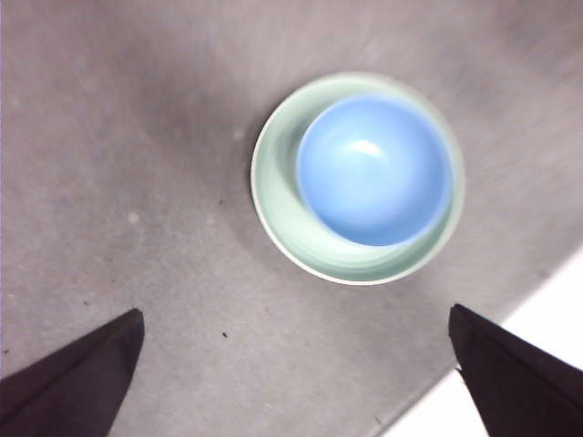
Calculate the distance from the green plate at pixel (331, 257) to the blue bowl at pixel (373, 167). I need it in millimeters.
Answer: 98 millimeters
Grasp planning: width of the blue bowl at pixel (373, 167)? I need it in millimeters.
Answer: 135 millimeters
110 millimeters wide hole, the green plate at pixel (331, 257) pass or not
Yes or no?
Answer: No
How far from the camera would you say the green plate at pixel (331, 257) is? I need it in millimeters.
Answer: 388 millimeters
